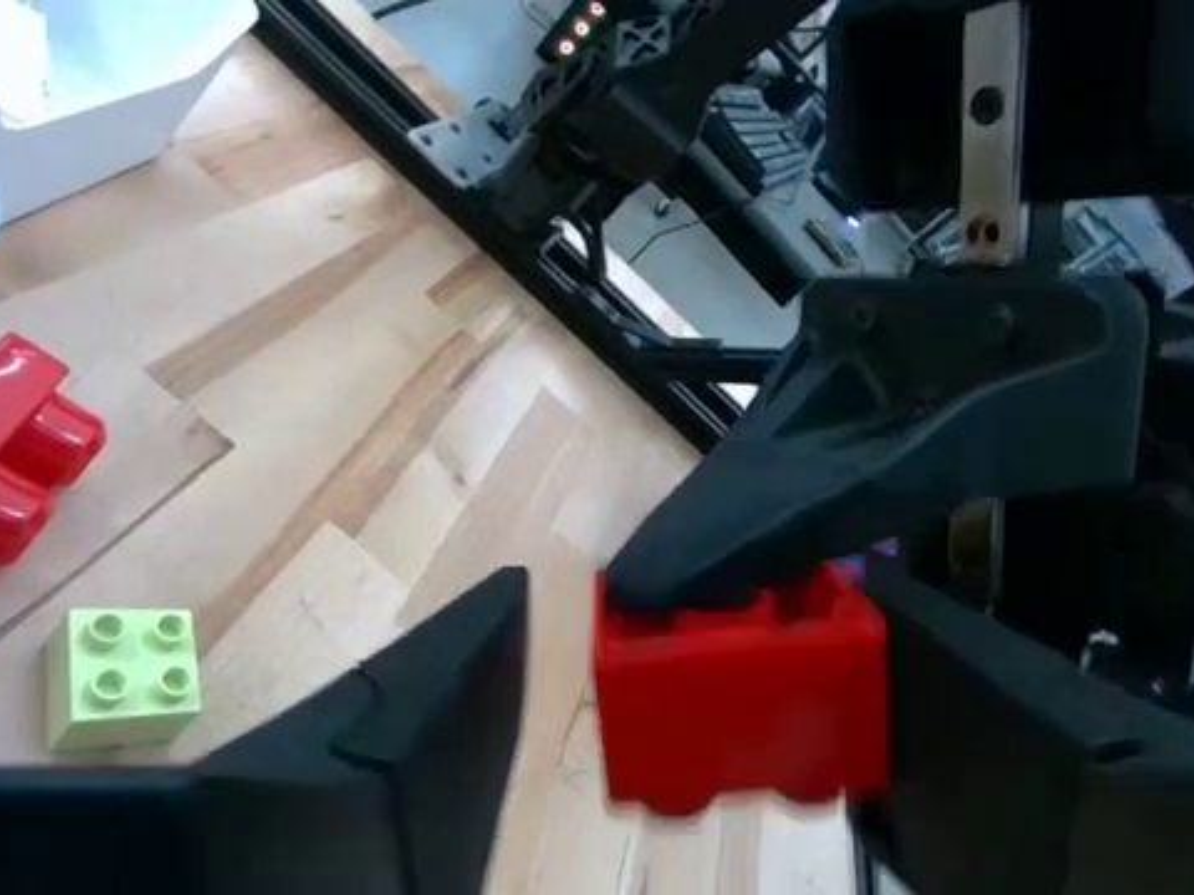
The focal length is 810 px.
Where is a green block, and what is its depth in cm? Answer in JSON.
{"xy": [125, 672], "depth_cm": 21.2}
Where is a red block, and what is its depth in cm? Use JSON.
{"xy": [737, 684], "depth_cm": 8.6}
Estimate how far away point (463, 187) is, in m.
0.531
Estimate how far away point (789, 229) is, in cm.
99.1
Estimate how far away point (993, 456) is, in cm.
11.4
